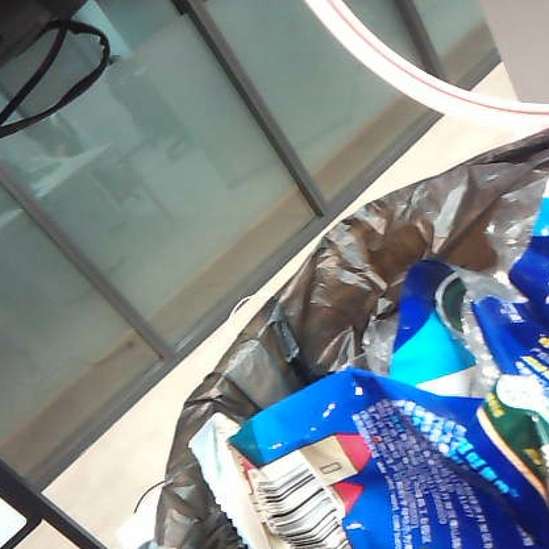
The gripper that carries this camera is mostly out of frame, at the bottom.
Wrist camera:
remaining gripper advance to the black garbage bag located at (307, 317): 17 centimetres
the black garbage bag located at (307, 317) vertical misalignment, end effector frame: 6 centimetres down
